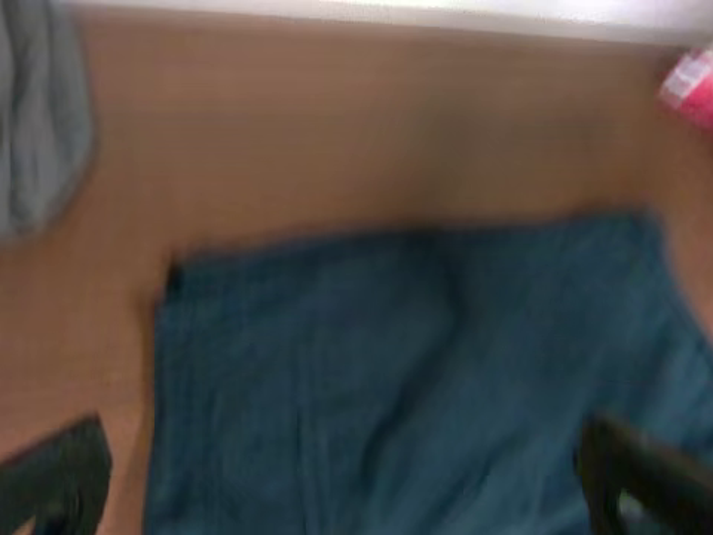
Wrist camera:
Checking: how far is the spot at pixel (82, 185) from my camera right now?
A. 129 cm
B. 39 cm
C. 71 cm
B. 39 cm

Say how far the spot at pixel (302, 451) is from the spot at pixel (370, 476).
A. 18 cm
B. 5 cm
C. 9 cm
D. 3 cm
B. 5 cm

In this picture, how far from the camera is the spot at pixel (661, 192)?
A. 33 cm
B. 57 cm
B. 57 cm

